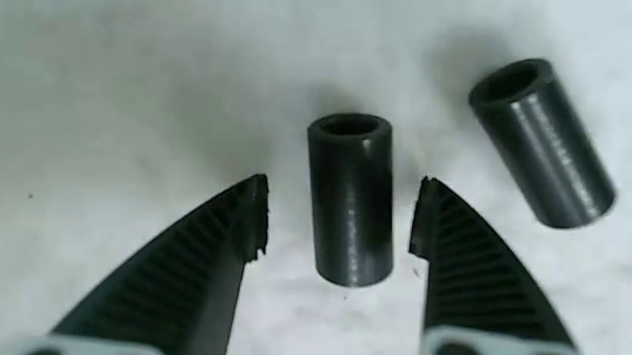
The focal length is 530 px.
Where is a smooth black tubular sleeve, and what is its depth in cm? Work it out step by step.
Pixel: (520, 106)
Opposite edges: (502, 69), (584, 225)
Span in the image = √((584 - 502)² + (225 - 69)²) = 176 px
True span ≈ 3.5 cm
Distance = focal length × true span / span in the image = 530 × 3.5 / 176 = 10.5 cm
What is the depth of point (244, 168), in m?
0.118
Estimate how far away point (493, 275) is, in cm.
9.3
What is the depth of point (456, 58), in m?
0.114
